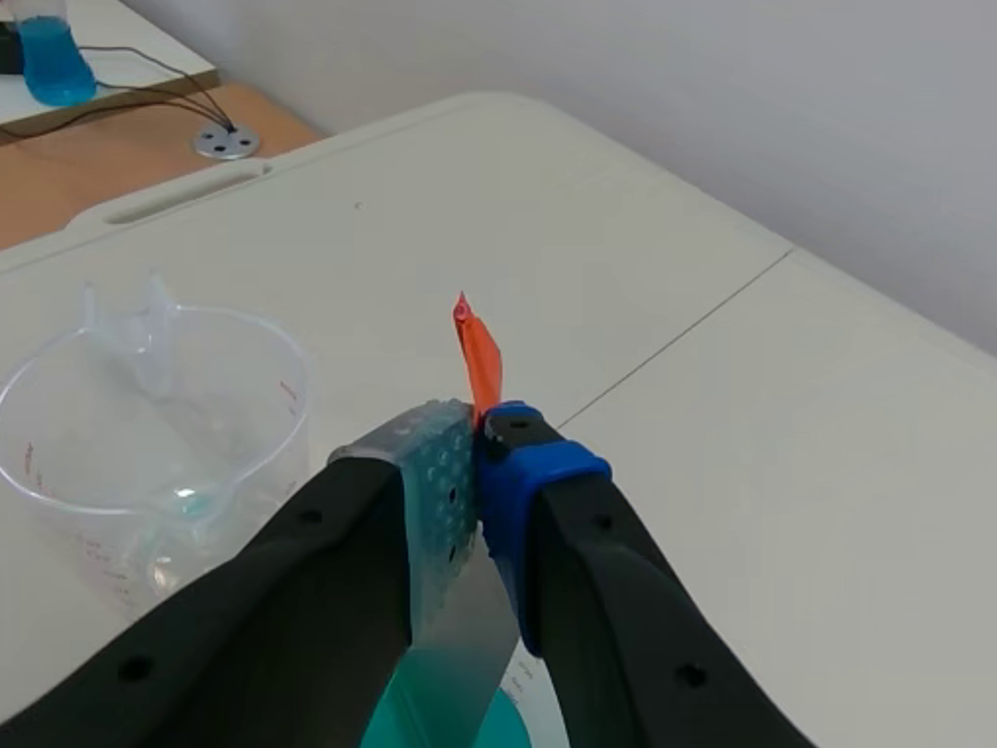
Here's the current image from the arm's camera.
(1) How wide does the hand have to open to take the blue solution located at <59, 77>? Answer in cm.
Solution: 6.2
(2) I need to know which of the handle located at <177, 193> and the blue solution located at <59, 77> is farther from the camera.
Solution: blue solution
